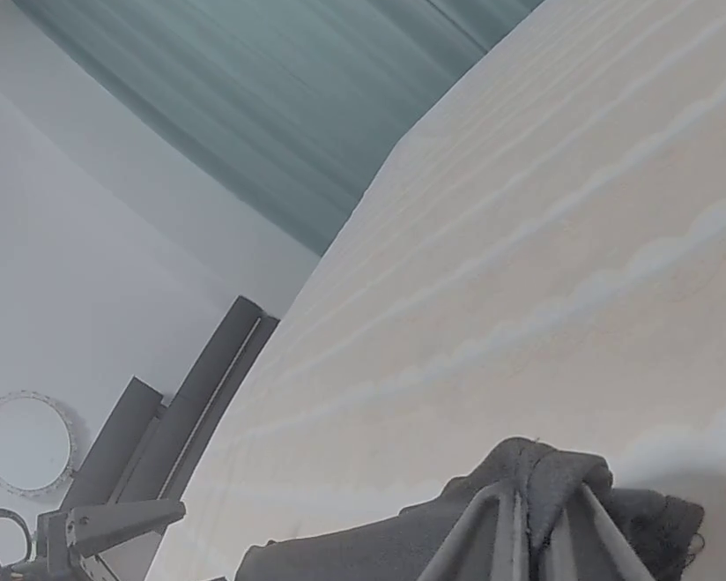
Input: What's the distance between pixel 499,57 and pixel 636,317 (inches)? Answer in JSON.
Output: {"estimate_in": 35.9}
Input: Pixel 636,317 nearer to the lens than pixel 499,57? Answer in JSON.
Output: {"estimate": true}
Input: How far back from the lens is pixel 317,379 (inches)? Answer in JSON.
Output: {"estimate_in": 19.0}
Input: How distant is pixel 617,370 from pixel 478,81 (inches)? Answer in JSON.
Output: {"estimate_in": 35.3}
